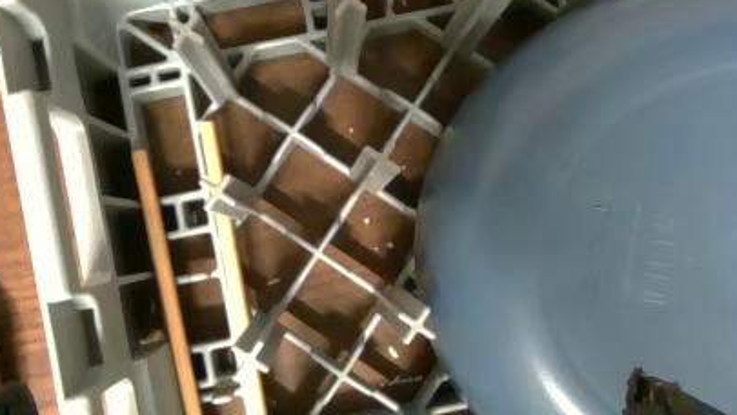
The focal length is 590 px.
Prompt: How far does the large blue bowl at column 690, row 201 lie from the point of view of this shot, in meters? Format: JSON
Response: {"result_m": 0.180}

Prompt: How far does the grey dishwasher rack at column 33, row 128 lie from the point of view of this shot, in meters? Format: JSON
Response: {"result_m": 0.176}

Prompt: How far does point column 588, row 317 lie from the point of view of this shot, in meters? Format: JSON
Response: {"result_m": 0.184}

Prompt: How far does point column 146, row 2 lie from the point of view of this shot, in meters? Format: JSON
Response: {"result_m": 0.256}

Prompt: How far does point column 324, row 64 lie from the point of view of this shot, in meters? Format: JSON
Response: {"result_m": 0.275}

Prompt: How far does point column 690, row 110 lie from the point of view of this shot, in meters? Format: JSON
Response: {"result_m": 0.180}

